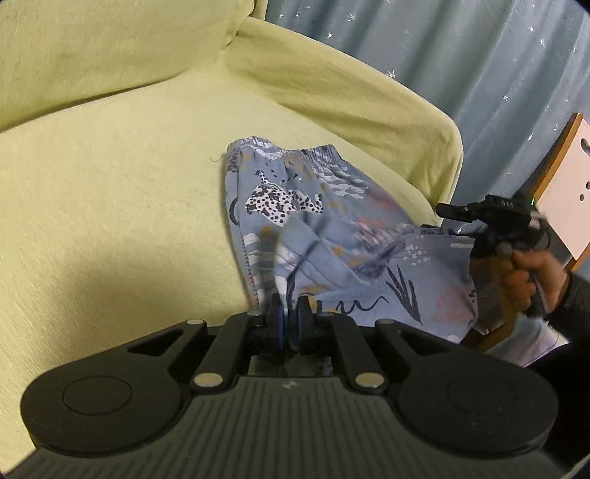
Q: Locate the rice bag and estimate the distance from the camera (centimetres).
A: can't see any rice bag
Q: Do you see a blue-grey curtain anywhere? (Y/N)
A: Y
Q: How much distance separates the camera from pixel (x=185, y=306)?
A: 15.1 cm
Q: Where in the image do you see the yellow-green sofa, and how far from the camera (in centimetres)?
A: (x=111, y=192), 18.2 cm
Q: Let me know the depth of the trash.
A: not in the image
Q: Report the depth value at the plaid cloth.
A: not visible
